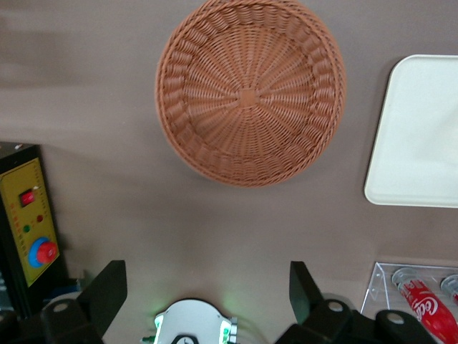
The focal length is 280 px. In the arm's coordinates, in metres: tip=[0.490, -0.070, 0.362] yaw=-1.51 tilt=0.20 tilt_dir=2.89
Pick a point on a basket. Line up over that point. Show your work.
Basket: pixel (250, 82)
Spot straight below the gripper: (235, 135)
Gap right in the image ≈ 0.026 m
Gap up in the image ≈ 0.089 m
Image right, in the arm's axes = (cos(yaw), sin(yaw)) = (cos(-1.51), sin(-1.51)) = (0.061, -0.998)
Image up, in the arm's axes = (-sin(yaw), cos(yaw)) = (0.998, 0.061)
Move = gap right × image right + gap up × image up = 0.026 × (0.061, -0.998) + 0.089 × (0.998, 0.061) = (0.090, -0.021) m
New position = tip + move = (0.490, -0.070) + (0.090, -0.021) = (0.580, -0.091) m
Length of the move = √(0.090² + (-0.021)²) = 0.092 m
Lined up before the move (within 0.02 m)? 0.092 ≥ 0.02, so no
